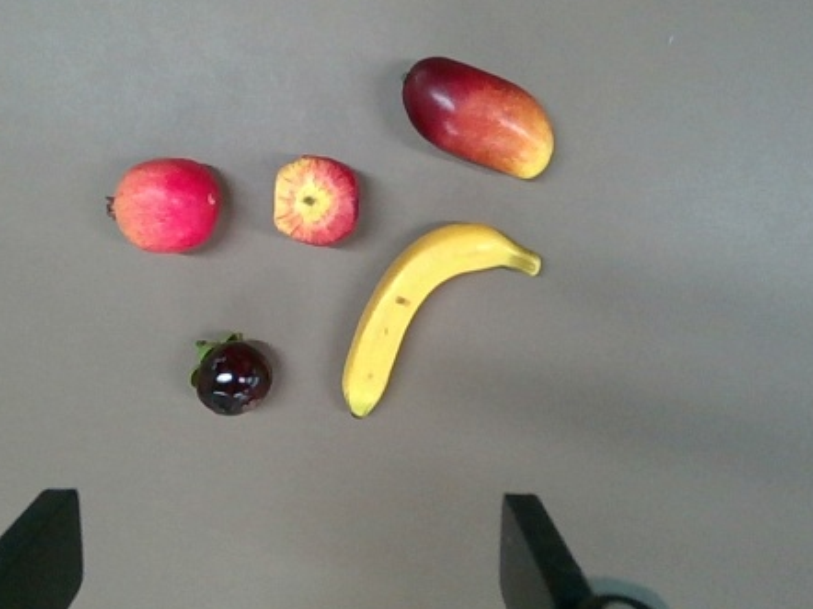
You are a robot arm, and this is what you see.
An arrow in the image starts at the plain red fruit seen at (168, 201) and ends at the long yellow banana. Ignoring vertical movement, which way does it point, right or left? Right.
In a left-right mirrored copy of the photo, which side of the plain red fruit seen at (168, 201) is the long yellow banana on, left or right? Left.
